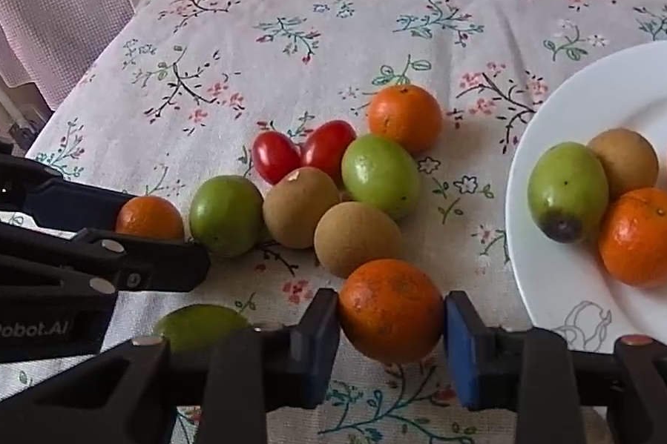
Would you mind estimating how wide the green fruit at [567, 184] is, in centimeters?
~2.7 cm.
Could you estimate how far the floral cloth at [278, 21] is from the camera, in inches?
~12.5 in.
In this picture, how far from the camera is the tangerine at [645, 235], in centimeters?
~15.9 cm.
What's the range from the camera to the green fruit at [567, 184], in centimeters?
~17.0 cm.
